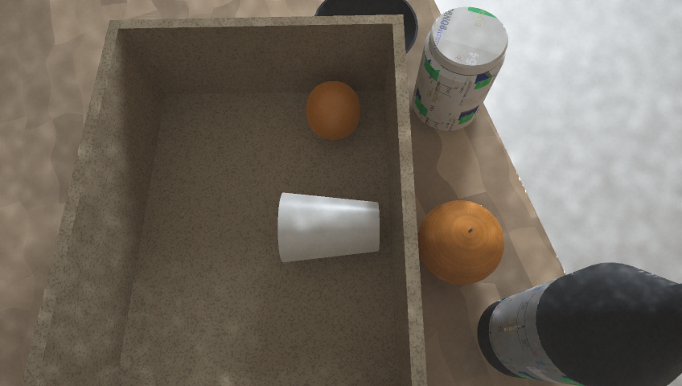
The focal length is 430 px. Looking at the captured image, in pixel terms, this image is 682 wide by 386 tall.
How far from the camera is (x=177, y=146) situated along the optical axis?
0.518 meters

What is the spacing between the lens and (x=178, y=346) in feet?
1.433

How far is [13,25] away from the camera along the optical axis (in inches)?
23.45

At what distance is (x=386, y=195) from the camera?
48.9cm

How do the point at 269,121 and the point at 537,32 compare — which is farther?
the point at 537,32

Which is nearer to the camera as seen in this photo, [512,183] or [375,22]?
[375,22]

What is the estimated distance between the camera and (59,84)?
559 mm

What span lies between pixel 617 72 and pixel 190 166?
1677 mm

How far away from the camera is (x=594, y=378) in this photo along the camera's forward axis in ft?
0.825

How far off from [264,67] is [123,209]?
0.714 ft

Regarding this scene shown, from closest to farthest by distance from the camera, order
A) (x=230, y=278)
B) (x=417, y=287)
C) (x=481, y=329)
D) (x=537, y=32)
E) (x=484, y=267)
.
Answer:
(x=417, y=287), (x=484, y=267), (x=481, y=329), (x=230, y=278), (x=537, y=32)

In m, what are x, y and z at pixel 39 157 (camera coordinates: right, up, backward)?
(-0.367, 0.043, -0.521)

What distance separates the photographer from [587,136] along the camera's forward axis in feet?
4.942

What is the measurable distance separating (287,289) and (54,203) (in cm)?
29.5

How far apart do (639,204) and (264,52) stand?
1.437m

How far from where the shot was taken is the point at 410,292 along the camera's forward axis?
1.100 ft

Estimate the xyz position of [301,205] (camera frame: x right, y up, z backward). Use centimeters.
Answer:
(-3.9, -1.2, -41.7)

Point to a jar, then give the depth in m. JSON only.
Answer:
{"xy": [458, 67], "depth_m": 0.408}

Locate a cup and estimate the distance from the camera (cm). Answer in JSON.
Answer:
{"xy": [326, 227], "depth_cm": 41.0}
